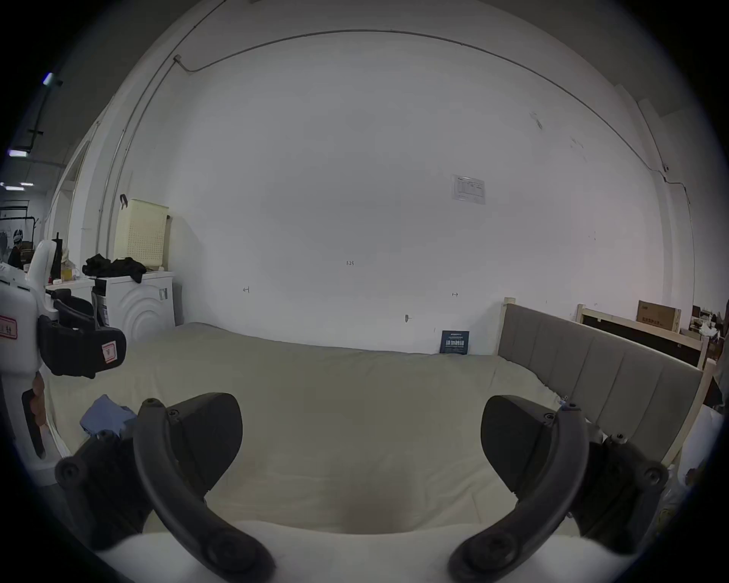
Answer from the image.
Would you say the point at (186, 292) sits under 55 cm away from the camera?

no

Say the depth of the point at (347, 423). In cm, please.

53 cm

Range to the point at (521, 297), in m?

1.14 m

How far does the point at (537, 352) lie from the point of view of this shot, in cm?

73 cm

